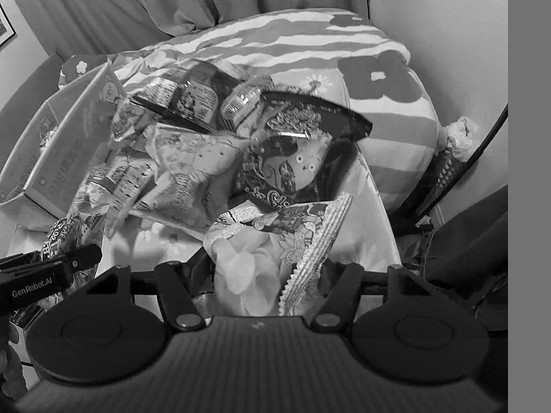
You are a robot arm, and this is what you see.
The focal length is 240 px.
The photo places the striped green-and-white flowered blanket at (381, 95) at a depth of 524 millimeters.
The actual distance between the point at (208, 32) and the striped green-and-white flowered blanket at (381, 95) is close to 881 millimeters.
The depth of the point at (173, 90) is 250 millimeters.
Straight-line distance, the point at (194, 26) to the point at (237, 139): 1297 millimeters.
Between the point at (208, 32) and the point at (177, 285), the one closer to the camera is the point at (177, 285).
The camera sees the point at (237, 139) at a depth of 229 millimeters.
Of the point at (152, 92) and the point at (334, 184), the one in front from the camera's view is the point at (334, 184).
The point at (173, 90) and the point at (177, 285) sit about 246 millimeters from each other.
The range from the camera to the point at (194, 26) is 1067 millimeters.
